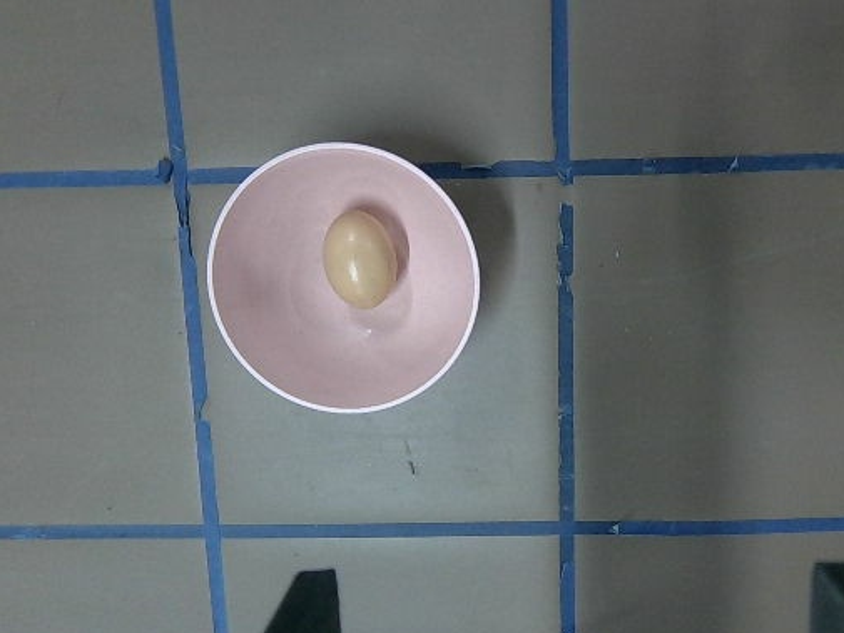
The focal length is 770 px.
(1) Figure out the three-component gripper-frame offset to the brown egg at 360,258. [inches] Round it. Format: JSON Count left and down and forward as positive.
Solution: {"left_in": 4, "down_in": -2, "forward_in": 12}
